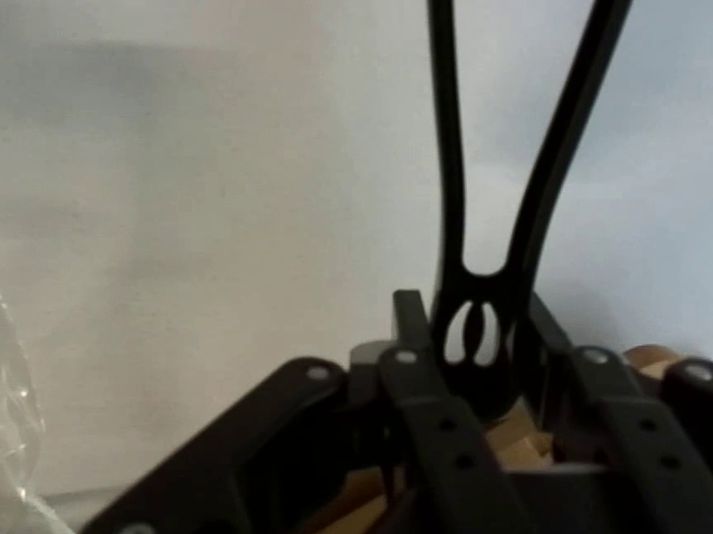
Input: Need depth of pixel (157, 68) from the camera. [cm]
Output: 16.1
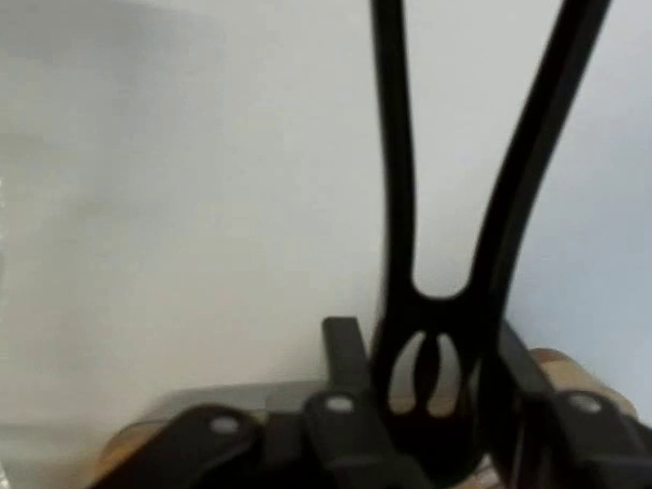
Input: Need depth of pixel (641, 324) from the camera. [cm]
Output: 32.6
